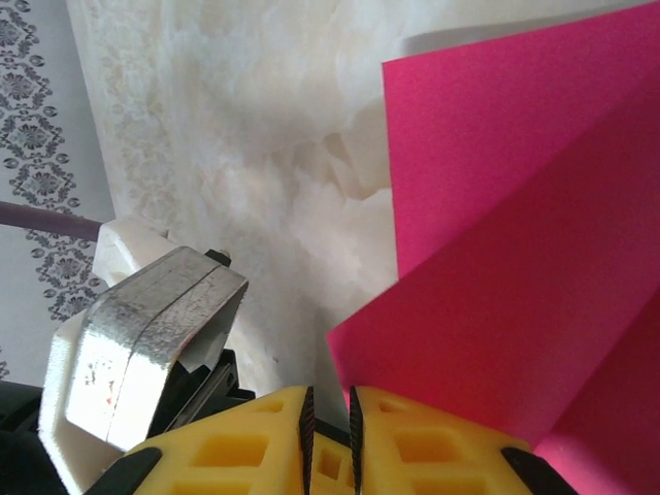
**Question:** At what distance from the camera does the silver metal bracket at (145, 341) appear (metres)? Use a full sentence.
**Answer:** From where the picture was taken, the silver metal bracket at (145, 341) is about 0.086 metres away.

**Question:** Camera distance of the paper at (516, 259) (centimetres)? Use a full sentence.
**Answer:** The paper at (516, 259) is at a depth of 7.5 centimetres.

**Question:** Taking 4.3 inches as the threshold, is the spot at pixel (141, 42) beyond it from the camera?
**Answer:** yes

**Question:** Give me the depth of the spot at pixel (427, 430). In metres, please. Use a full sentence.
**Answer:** The distance from the camera to the spot at pixel (427, 430) is 0.070 metres.

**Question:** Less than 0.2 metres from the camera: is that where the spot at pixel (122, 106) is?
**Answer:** no

